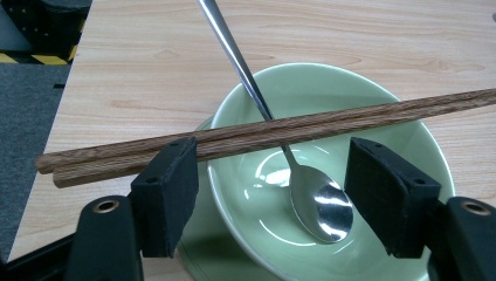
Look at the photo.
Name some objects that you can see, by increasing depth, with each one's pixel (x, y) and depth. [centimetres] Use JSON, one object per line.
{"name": "brown wooden chopstick", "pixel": [102, 157], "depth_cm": 10.7}
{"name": "silver metal spoon", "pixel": [319, 204], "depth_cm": 14.4}
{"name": "light green bowl", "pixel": [250, 192], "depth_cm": 16.7}

